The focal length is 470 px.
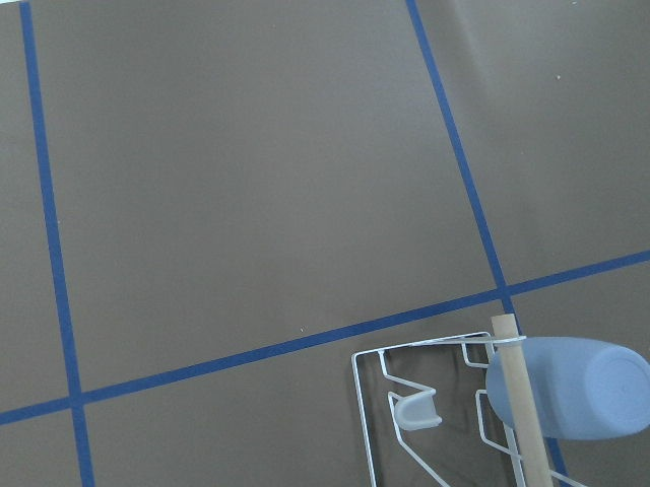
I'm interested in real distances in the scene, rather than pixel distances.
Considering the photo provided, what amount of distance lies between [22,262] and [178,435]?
0.215 m

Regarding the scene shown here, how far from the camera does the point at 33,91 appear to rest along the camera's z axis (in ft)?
1.552

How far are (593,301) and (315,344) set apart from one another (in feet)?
0.933

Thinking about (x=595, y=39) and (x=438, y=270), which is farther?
(x=595, y=39)

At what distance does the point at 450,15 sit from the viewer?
0.533 metres

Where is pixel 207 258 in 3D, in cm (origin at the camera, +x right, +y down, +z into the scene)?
(-11.2, 1.2, 45.2)

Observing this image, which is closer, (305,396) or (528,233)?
(305,396)

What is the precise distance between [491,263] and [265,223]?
0.229 meters

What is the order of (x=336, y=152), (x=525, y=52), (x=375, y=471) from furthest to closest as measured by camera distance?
(x=525, y=52) > (x=336, y=152) > (x=375, y=471)

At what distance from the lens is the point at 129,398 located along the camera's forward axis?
1.374 feet

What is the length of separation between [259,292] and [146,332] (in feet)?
0.354

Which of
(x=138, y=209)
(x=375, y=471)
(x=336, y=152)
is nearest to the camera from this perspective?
(x=375, y=471)

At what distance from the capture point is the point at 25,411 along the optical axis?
1.343 ft

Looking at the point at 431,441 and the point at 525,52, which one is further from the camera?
the point at 525,52

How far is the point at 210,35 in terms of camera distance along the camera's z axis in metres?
0.503

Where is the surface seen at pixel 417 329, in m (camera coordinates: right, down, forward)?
(0.089, 0.081, 0.454)

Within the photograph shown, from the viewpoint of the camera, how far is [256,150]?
480mm

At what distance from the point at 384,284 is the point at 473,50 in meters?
0.286

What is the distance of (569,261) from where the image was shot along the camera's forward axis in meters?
0.482

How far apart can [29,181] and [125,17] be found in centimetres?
19.9

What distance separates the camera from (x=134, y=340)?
0.429 meters

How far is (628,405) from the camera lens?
0.293 m

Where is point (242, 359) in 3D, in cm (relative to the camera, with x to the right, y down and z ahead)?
(-7.6, 10.5, 43.4)
